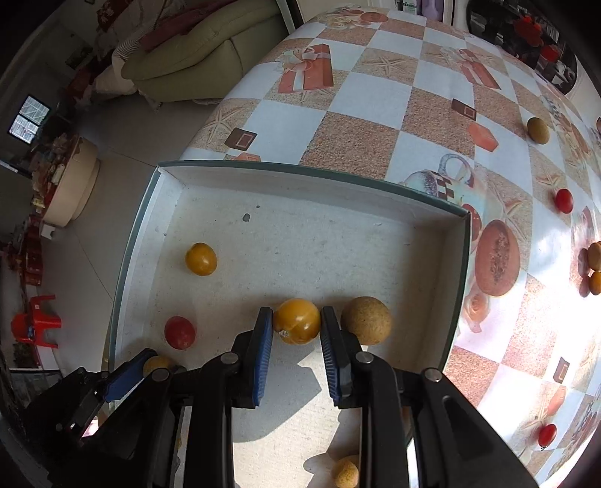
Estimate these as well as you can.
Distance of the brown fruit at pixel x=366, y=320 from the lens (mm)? 103 mm
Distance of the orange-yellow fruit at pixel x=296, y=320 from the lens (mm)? 110 mm
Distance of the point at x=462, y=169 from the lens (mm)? 128 mm
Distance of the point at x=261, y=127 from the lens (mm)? 175 mm
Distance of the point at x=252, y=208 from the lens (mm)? 157 mm
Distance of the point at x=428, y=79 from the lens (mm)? 148 mm
